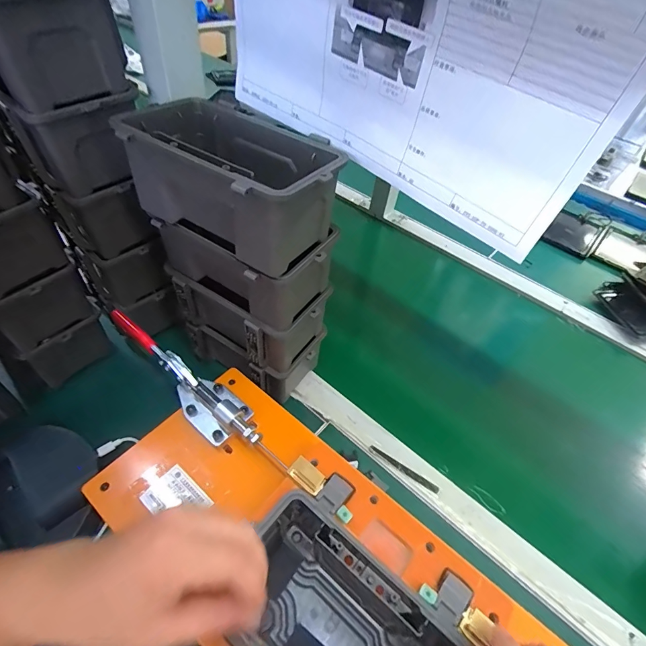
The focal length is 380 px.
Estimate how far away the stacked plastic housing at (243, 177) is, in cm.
32.9
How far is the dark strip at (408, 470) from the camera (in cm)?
45.8
